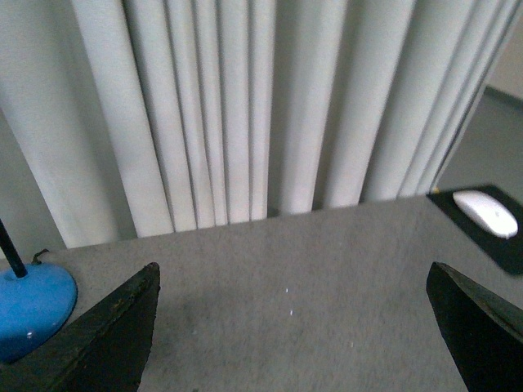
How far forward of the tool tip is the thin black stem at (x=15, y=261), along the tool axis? 8.7in
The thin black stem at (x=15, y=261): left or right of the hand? left
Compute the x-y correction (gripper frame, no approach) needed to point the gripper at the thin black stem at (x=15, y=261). 12.0in left; 7.4in down
